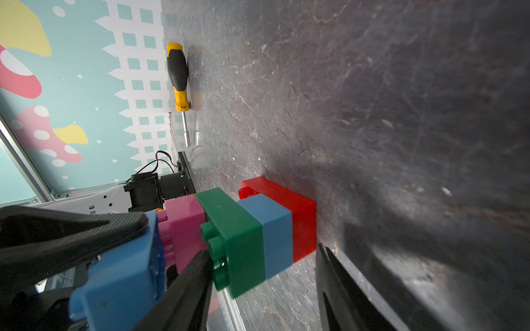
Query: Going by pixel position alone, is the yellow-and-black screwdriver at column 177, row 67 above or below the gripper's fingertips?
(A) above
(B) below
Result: (A) above
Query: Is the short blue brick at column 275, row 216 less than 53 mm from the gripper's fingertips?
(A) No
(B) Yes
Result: (B) Yes
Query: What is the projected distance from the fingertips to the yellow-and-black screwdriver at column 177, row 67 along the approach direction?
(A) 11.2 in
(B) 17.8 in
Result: (A) 11.2 in
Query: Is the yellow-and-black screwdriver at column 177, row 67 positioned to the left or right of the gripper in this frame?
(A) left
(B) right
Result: (A) left
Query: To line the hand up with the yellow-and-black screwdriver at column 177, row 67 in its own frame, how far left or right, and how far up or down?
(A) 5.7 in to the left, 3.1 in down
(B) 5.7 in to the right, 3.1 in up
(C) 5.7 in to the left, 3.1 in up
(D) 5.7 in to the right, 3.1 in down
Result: (C) 5.7 in to the left, 3.1 in up
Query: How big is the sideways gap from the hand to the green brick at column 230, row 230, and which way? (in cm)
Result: 1.5 cm to the left
